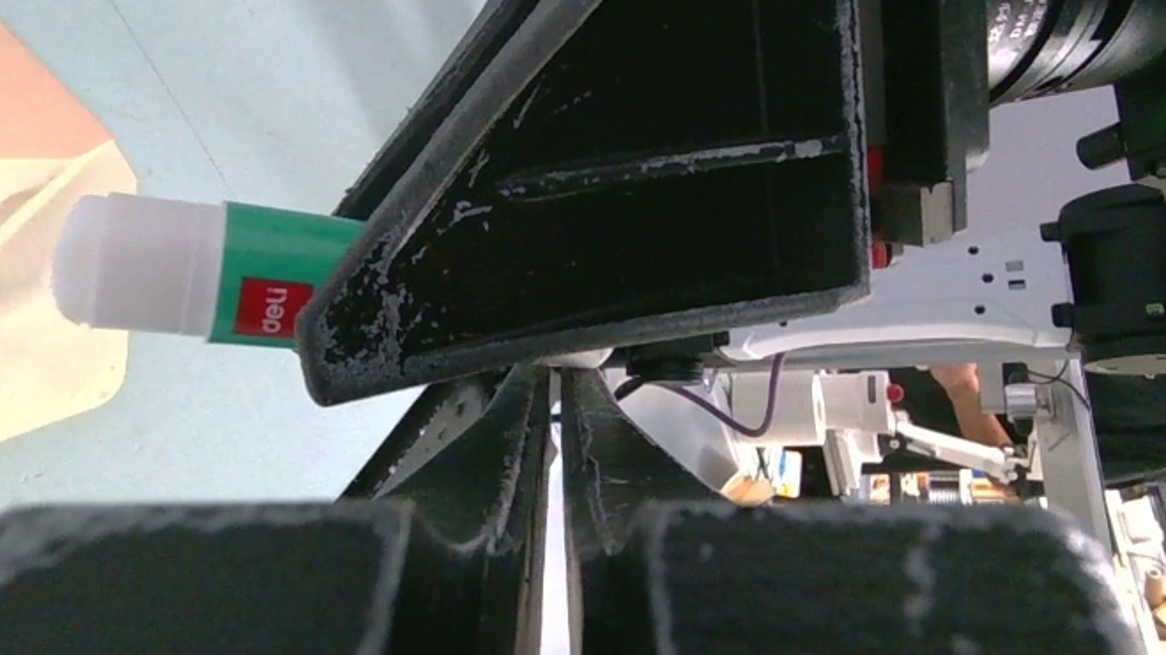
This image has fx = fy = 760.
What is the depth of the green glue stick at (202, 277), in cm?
9.9
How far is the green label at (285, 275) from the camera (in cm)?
10.2
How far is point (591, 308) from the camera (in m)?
0.107
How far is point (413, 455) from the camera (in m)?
0.437
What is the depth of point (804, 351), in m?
0.949
